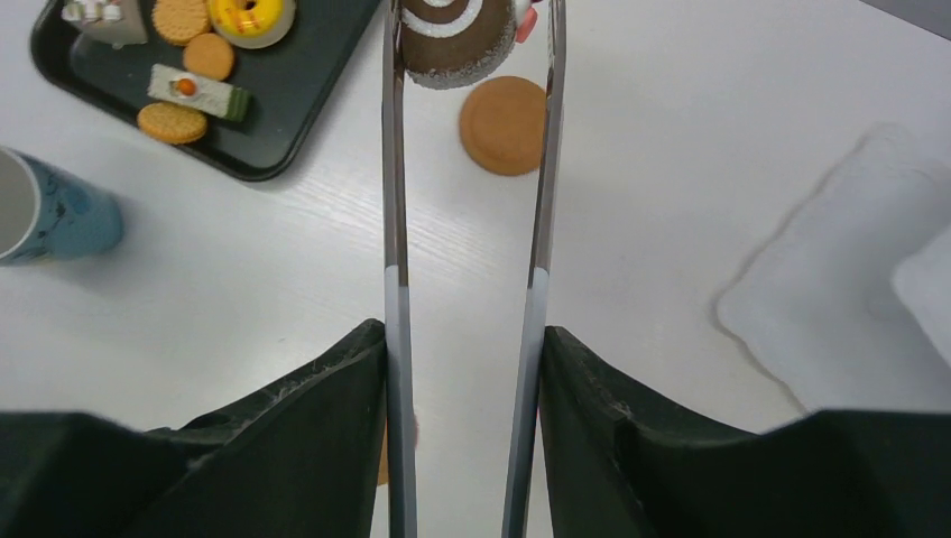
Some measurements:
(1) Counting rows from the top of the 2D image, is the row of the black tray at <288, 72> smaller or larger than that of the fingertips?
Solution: Smaller
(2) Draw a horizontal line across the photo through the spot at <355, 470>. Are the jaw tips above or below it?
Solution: Above
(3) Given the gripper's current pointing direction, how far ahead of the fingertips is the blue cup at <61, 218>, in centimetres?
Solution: Approx. 15.6 cm
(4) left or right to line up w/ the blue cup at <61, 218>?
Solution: Left
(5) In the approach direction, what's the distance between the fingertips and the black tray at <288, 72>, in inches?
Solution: Approx. 12.7 in
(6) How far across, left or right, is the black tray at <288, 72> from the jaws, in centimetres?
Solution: Left 16.0 cm
